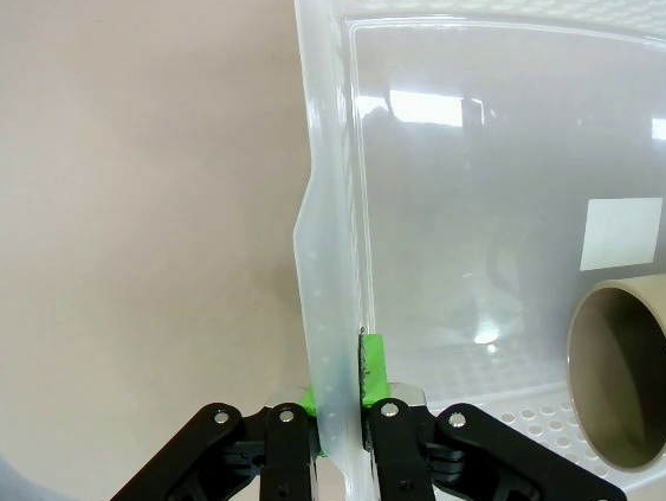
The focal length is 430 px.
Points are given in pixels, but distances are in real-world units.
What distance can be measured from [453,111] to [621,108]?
9.5 cm

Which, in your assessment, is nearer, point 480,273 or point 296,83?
point 296,83

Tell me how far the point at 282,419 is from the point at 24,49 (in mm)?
253

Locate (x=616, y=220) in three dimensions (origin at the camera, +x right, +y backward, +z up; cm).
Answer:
(15.4, -19.8, 1.6)

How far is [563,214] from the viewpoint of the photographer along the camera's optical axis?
0.652 ft

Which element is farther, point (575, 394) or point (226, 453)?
point (575, 394)

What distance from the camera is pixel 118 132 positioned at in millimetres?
202

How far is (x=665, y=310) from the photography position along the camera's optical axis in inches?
5.25

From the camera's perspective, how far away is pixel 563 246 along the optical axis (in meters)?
0.204

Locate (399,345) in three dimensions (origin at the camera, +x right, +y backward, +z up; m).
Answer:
(0.036, -0.228, -0.052)

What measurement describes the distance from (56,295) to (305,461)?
236 millimetres

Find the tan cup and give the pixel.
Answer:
(629, 374)

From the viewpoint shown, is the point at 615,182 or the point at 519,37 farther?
the point at 615,182

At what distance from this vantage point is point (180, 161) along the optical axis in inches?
8.02

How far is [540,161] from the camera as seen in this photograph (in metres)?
0.191

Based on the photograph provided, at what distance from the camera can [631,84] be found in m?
0.173

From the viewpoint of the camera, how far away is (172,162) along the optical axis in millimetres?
205

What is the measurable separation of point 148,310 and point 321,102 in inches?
7.45
